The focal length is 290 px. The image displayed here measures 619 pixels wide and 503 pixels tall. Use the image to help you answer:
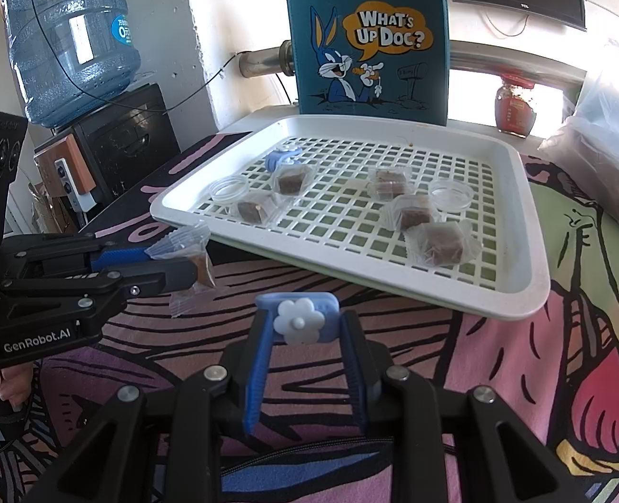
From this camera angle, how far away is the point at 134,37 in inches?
16.66

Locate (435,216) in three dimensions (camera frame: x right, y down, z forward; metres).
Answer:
(0.088, -0.024, 0.190)

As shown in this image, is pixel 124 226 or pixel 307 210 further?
pixel 124 226

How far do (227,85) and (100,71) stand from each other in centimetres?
26.8

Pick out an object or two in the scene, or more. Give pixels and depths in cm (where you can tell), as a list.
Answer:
- water bottle (72, 21)
- blue flower clip (298, 318): 12.1 cm

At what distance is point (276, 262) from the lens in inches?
8.55

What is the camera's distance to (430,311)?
6.50 inches

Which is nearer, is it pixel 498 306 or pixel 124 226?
pixel 498 306

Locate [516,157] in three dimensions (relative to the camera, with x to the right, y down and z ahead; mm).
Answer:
(213, -94, 234)

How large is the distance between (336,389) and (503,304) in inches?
3.75

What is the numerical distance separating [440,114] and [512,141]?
13.2 centimetres

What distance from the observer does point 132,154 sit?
0.437 m

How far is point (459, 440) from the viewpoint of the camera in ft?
0.210

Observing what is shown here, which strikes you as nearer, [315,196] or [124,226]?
[315,196]

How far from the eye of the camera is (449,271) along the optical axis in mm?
173

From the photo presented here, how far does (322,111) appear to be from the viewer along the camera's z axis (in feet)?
1.517

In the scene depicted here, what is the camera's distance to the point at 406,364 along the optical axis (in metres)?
0.143

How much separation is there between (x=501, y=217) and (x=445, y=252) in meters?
0.090
